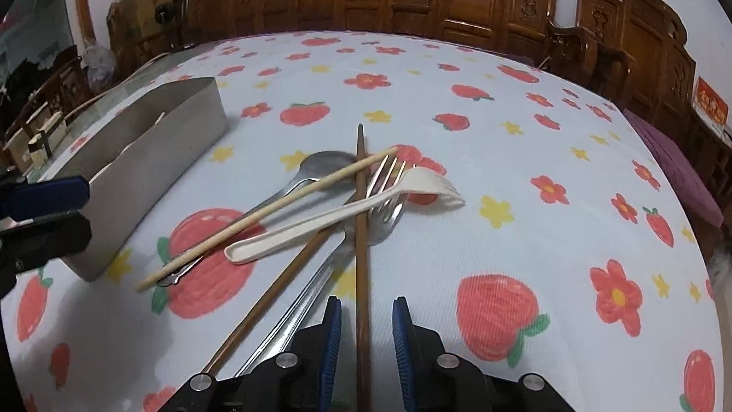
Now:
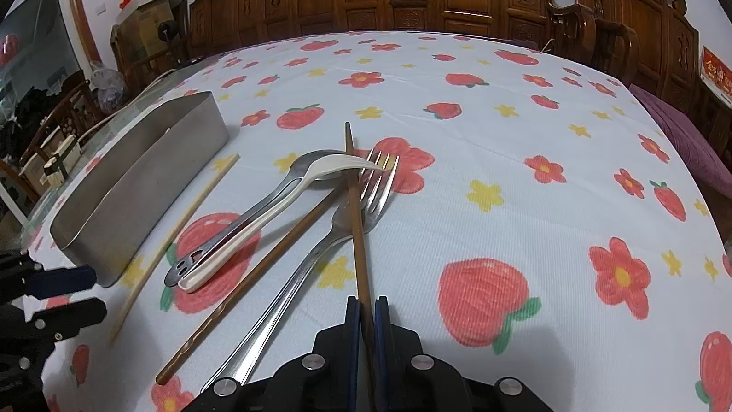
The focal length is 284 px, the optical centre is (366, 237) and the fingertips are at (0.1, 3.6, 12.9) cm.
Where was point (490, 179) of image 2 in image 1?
[499, 195]
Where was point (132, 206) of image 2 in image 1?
[122, 192]
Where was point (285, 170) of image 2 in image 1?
[293, 169]
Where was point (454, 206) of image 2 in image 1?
[467, 221]
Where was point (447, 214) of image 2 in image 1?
[461, 227]
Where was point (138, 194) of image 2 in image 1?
[130, 180]
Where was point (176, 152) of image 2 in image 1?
[174, 138]
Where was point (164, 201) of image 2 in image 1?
[156, 190]
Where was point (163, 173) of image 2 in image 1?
[158, 160]
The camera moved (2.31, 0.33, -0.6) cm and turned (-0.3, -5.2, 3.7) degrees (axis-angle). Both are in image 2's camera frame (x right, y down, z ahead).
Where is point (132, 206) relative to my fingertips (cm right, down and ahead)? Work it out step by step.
Same point in image 1: (122, 192)
Lens distortion: too large to triangulate
Depth by eye ≈ 16.6 cm
Right of the camera ≈ -18.5 cm
Down from the camera ≈ -2.4 cm
Offset = (right, down, depth) − fingertips = (-18.5, -2.4, 16.6) − (0.1, 3.6, 12.9) = (-18.6, -6.0, 3.7) cm
Between the fingers? no
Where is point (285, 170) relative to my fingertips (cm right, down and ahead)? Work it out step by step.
Same point in image 1: (293, 169)
Lens distortion: small
Without the rotation = (293, 169) rotated by (0.3, 5.2, -3.7) degrees = (316, 173)
Shift in x = 316 − 285 = 31 px
Pixels from centre = 316 − 366 = -50 px
Depth = (focal length × move right − pixels from centre × move ahead) ÷ shift = (284 × 2.31 − (-50) × (-0.6)) ÷ 31 = (656.04 − 30) ÷ 31 = 626.04 ÷ 31 = 20.2 cm
Right of the camera ≈ -6.1 cm
Down from the camera ≈ -5.0 cm
Offset = (right, down, depth) − fingertips = (-6.1, -5.0, 20.2) − (0.1, 3.6, 12.9) = (-6.2, -8.6, 7.3) cm
Between the fingers? no
